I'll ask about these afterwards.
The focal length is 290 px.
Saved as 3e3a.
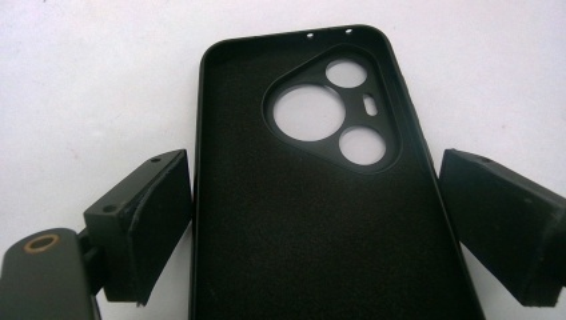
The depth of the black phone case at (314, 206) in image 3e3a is 89 mm.
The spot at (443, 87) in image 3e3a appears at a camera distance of 122 mm.
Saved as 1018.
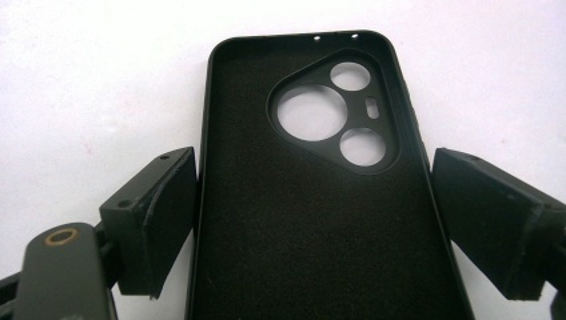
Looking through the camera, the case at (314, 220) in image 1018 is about 90 mm away.
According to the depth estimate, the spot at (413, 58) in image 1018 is 140 mm from the camera.
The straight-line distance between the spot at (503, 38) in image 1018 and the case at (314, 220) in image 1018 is 142 mm.
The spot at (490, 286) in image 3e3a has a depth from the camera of 78 mm.
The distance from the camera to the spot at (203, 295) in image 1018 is 79 mm.
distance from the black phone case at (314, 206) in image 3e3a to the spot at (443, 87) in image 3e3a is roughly 80 mm
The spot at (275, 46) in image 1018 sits 122 mm from the camera.
